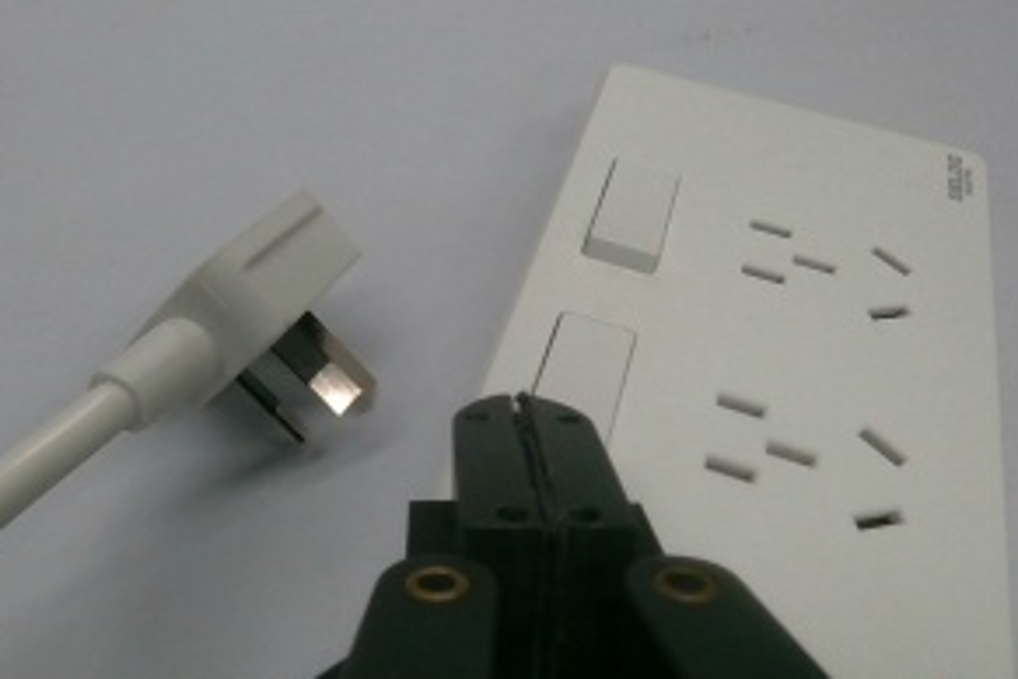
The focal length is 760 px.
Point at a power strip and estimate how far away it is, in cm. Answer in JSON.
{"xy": [778, 351], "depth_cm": 13.2}
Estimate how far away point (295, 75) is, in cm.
20.7
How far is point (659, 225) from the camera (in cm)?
14.5
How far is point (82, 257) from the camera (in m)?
0.17
